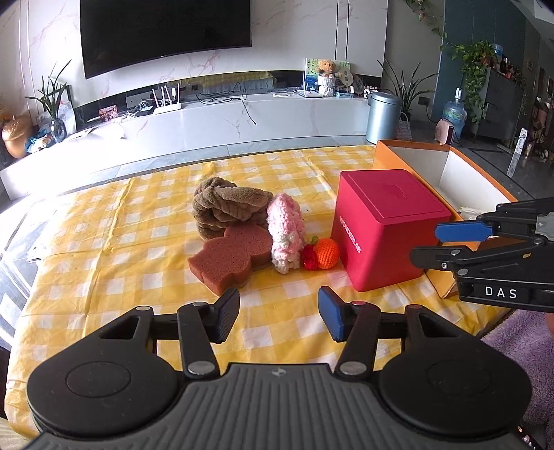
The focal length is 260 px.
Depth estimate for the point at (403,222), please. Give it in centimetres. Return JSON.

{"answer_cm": 26}

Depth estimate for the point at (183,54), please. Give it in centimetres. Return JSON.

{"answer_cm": 140}

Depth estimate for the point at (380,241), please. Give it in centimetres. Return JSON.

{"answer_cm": 27}

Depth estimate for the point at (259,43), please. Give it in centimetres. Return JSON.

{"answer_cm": 149}

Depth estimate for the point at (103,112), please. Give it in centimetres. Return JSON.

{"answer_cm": 145}

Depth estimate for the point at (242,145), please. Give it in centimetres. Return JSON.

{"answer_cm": 169}

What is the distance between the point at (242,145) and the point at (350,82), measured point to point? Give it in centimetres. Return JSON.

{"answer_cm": 101}

